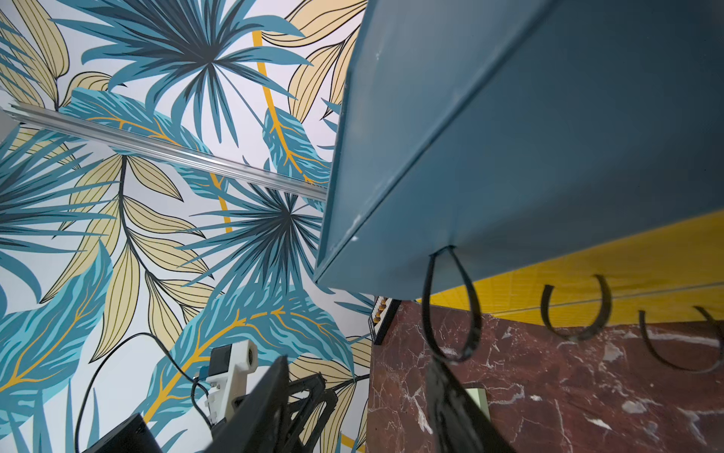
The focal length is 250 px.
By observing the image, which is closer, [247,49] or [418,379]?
[418,379]

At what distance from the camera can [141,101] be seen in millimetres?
577

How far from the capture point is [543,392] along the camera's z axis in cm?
23.2

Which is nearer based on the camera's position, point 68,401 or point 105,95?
point 68,401

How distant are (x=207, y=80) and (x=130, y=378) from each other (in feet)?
1.923

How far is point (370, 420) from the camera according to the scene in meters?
0.540

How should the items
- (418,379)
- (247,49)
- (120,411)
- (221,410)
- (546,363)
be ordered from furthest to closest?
(120,411), (247,49), (418,379), (221,410), (546,363)

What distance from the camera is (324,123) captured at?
57.8 centimetres

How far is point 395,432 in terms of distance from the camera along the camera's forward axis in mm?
442

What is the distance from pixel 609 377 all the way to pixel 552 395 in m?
0.051

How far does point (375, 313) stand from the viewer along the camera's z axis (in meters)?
0.602

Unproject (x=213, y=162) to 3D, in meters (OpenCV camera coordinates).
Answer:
(-0.397, -0.157, 0.711)

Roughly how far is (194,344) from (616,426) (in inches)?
26.92

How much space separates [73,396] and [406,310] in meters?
0.652

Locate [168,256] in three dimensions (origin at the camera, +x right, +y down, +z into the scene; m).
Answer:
(-0.453, 0.075, 0.616)

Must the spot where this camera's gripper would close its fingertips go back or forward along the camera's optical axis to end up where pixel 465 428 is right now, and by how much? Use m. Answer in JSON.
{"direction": "back", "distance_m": 0.032}

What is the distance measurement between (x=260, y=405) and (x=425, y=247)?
2.84 inches

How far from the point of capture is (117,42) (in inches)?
18.47

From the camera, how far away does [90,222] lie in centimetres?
58.8

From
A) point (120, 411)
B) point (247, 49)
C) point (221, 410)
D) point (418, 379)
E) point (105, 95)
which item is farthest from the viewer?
point (105, 95)

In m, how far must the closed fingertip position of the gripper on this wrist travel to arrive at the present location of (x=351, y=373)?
0.643

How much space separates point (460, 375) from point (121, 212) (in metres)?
0.787

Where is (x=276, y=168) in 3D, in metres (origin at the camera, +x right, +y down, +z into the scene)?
(-0.227, -0.146, 0.733)

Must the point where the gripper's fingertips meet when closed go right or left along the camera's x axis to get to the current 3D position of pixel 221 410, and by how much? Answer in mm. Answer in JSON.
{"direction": "left", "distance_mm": 137}

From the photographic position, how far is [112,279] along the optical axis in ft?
1.849

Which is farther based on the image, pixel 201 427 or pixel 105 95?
pixel 105 95

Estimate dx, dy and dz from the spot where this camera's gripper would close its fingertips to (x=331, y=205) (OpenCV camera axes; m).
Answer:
(-0.018, -0.062, 0.086)
